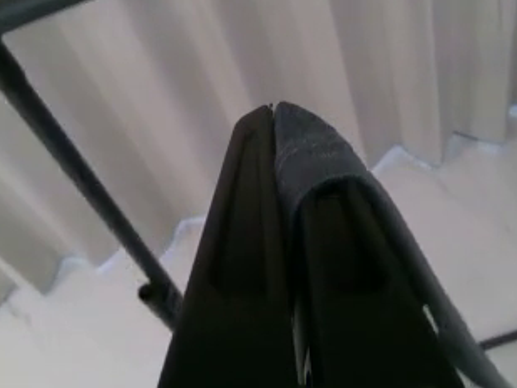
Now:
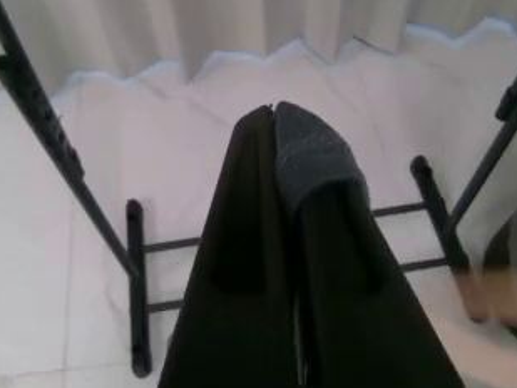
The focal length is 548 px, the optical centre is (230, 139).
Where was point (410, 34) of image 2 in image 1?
[516, 117]
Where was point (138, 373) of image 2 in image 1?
out of view
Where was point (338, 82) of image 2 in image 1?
[452, 183]
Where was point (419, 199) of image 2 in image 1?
out of view
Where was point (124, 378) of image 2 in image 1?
out of view
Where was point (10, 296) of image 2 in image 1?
out of view
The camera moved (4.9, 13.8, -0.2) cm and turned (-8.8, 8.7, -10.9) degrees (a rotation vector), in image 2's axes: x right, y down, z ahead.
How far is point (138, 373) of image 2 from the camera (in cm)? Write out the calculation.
Same point in image 1: out of view, so can't triangulate
Depth by eye ≈ 110.9 cm
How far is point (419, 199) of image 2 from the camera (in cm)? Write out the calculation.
Same point in image 1: out of view, so can't triangulate
Depth by eye ≈ 131.0 cm
